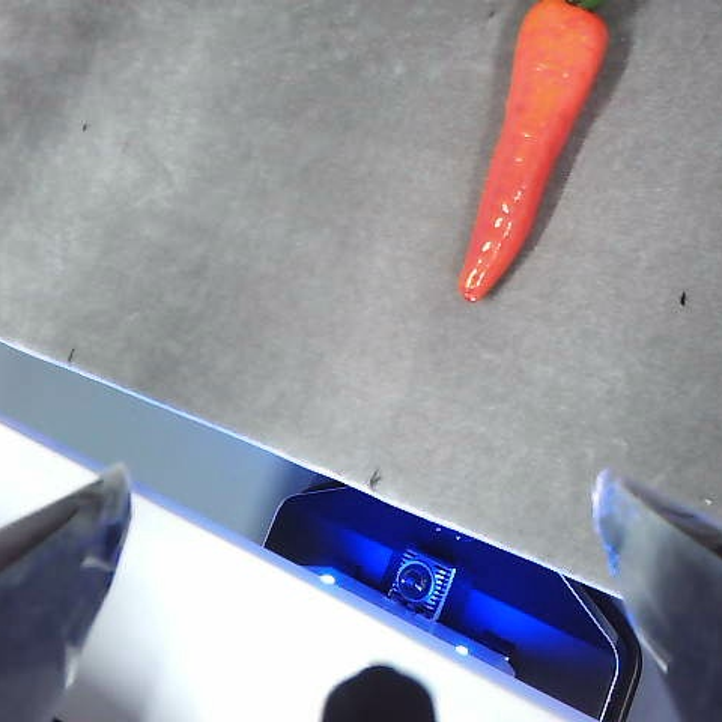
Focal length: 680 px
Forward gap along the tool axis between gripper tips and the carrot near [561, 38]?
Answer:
216 mm
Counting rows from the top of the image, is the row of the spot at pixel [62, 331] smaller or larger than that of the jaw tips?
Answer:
smaller
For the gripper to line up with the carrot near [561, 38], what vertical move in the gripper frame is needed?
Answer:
up 96 mm
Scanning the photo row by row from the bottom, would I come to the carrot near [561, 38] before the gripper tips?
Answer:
no
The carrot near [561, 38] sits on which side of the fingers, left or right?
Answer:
right
